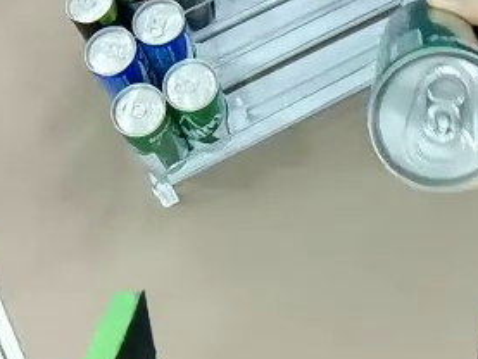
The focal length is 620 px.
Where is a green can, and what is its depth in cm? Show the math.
Pixel: (140, 113)
Opposite edges: (126, 139), (171, 116)
Apparent span = √((171 − 126)² + (139 − 116)²) = 51 px
Real span ≈ 4.5 cm
Depth = focal length × real span / apparent span = 620 × 4.5 / 51 = 54.7 cm
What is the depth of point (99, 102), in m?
0.703
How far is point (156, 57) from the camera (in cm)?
59.9
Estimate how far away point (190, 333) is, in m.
0.621
